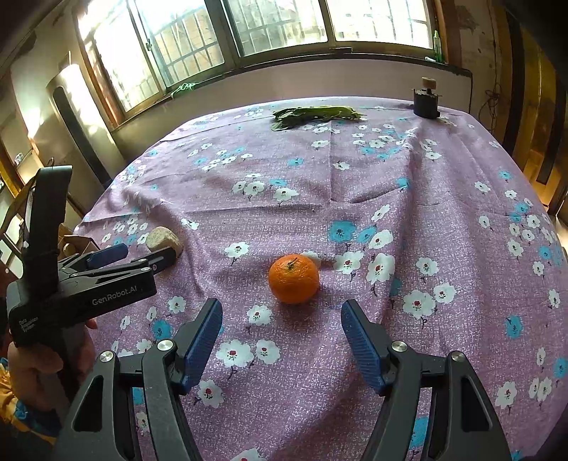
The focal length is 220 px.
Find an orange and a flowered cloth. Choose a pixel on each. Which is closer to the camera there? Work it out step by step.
Orange: pixel (293, 277), depth ≈ 14.5 cm
Flowered cloth: pixel (421, 221), depth ≈ 17.9 cm
Compare the depths: 14.5 < 17.9
Answer: orange
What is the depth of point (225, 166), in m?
0.328
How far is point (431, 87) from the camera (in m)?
0.283
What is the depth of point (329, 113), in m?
0.365
